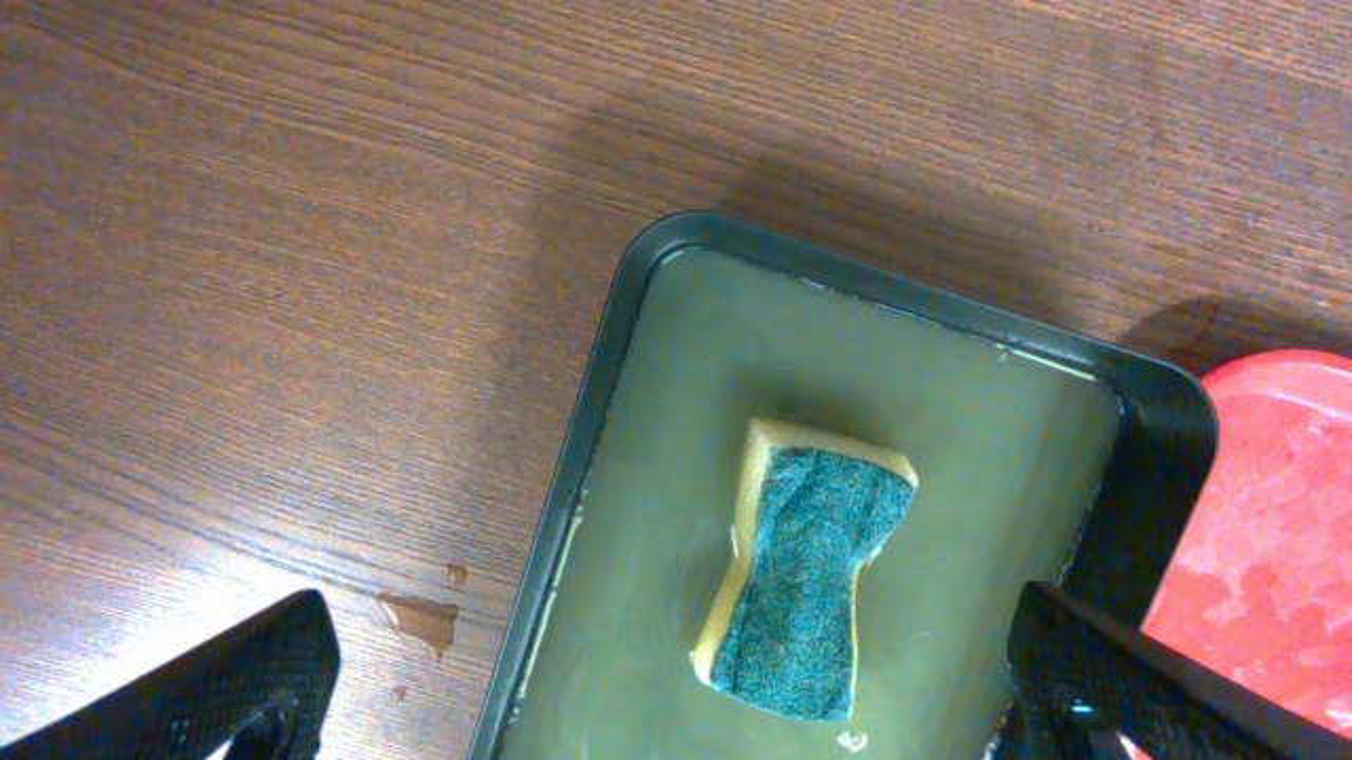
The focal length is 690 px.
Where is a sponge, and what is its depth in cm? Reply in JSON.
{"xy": [829, 486], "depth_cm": 21.7}
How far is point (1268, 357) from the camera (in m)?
0.225
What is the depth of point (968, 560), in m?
0.248
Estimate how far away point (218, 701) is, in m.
0.072
